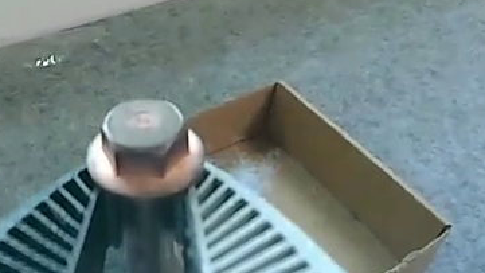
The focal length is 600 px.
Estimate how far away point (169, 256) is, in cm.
12.3
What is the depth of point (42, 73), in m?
0.519
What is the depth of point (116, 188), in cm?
11.0
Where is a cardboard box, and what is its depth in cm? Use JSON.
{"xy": [268, 137], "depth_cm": 46.9}
